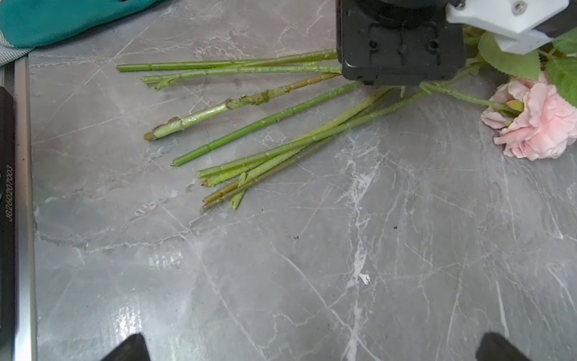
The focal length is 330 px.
Of the surface at x=323, y=33 and the surface at x=11, y=168, the camera is closer to the surface at x=11, y=168.
Measured from the camera, the farther of the surface at x=77, y=213 and the surface at x=498, y=22 is the surface at x=77, y=213.
Looking through the camera, the surface at x=416, y=133 is about 11 inches away.
The camera is separated from the surface at x=160, y=77 by 12 inches.
